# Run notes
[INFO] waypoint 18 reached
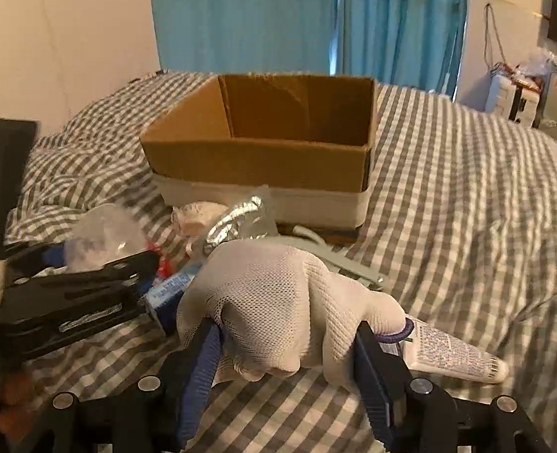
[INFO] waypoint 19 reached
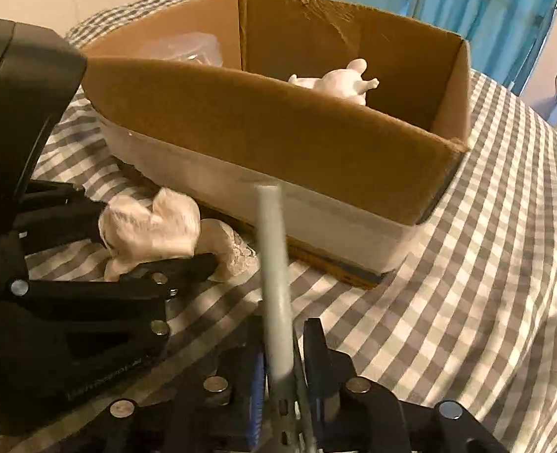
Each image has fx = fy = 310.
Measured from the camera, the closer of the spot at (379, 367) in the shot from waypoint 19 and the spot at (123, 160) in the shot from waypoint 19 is the spot at (379, 367) in the shot from waypoint 19.
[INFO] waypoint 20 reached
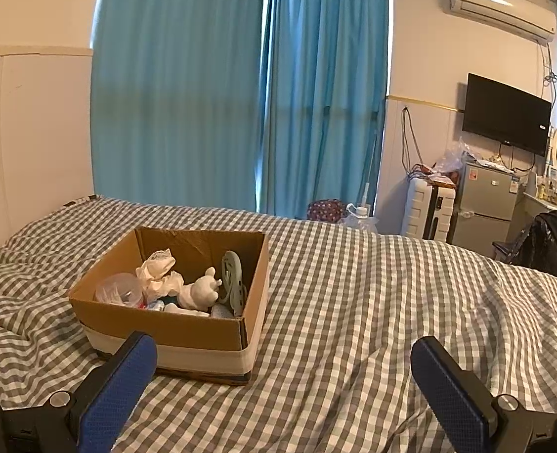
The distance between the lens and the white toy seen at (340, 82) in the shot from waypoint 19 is 20.2 centimetres.
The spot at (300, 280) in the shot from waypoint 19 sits 16.5 centimetres from the camera.
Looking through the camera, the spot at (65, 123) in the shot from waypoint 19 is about 22.1 centimetres away.
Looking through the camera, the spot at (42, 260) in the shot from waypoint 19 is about 15.7 centimetres away.
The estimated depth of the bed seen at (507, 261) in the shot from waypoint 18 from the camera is 22.9 centimetres.
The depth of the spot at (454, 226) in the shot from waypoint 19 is 18.9 centimetres.
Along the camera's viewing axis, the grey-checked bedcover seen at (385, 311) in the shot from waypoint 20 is 41.1 centimetres out.
